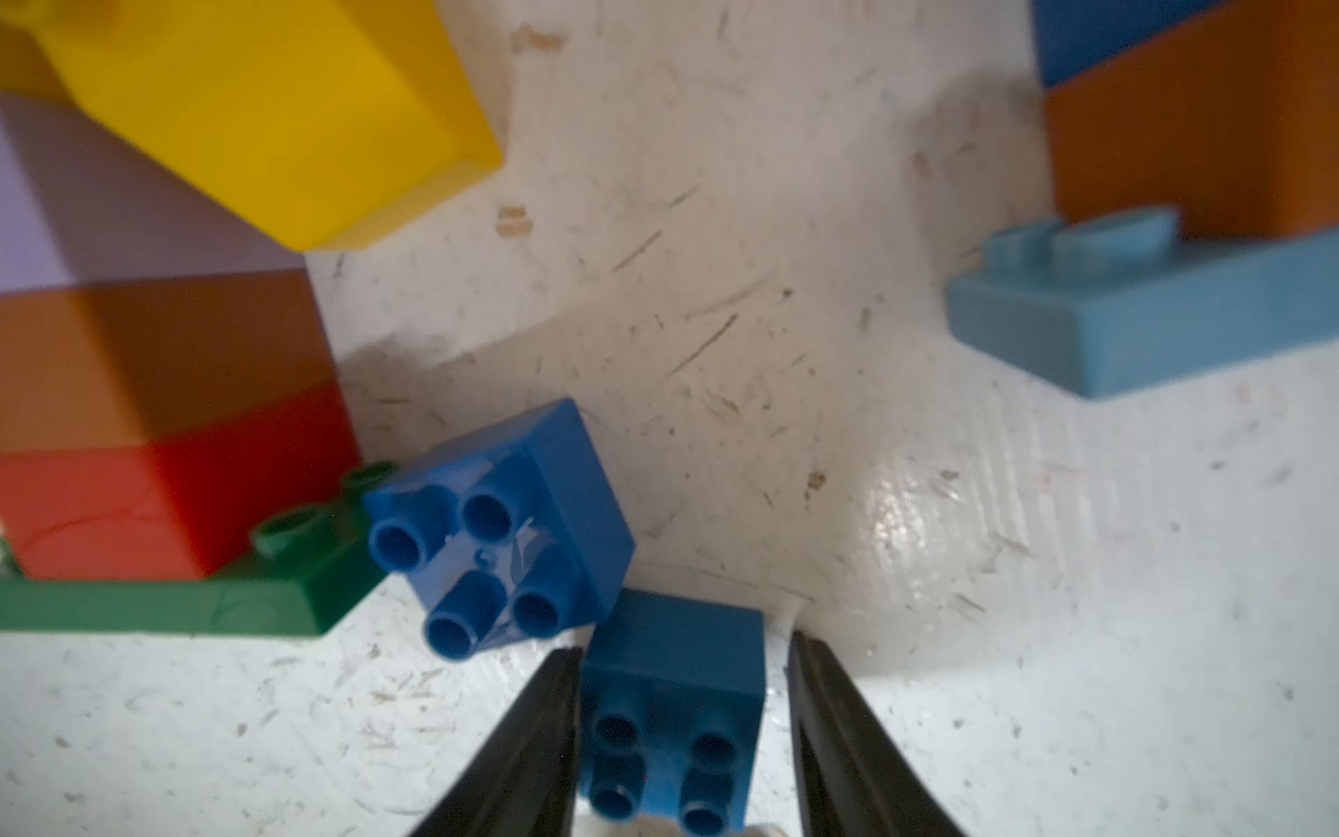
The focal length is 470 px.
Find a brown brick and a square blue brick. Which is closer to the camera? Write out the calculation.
Brown brick: at (145, 347), depth ~ 6.2 cm
Square blue brick: at (674, 689), depth ~ 8.2 cm
Compare the depths: 6.2 < 8.2
Closer to the camera: brown brick
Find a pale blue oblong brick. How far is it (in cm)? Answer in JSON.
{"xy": [1130, 326], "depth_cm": 4.8}
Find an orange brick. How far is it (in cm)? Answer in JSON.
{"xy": [1194, 145], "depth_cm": 4.9}
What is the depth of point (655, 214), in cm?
7.9
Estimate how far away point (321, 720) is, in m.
0.121
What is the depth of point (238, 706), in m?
0.122
